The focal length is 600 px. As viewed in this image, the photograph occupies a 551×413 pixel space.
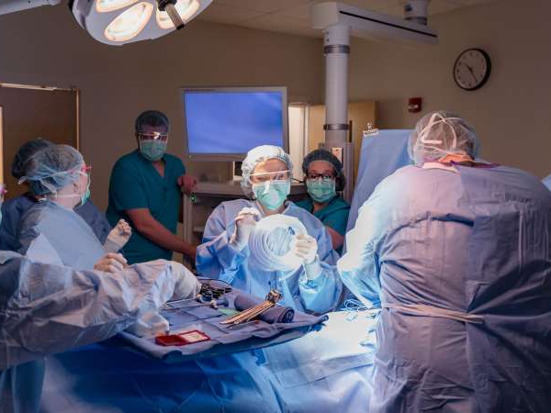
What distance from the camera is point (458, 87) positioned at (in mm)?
4624

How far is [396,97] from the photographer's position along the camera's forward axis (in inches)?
203

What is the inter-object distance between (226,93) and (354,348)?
168 cm

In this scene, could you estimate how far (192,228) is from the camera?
2982 mm

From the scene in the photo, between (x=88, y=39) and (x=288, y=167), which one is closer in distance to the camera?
(x=288, y=167)

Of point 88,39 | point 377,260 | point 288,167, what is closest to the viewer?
point 377,260

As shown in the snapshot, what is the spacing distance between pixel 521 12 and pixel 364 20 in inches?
84.8

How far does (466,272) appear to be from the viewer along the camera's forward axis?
1547 mm

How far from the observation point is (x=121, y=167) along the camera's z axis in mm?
2813

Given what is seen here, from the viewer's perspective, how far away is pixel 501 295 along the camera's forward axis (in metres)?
1.54

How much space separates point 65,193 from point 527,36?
3.42 meters

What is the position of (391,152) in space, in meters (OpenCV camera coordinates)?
(0.45, -0.21, 2.32)

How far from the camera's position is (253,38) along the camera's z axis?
5.31m

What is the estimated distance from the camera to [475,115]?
4.53 metres

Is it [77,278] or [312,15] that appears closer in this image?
[77,278]

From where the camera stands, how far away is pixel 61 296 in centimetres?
120

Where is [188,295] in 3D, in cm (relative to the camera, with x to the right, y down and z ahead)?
(-22, 23, 153)

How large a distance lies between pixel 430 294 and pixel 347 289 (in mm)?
790

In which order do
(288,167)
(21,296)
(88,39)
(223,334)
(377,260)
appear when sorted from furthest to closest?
(88,39)
(288,167)
(377,260)
(223,334)
(21,296)

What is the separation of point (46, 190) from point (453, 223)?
1.32 m

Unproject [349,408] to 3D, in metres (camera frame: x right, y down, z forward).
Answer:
(0.21, 0.56, 1.68)

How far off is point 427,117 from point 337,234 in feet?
2.57
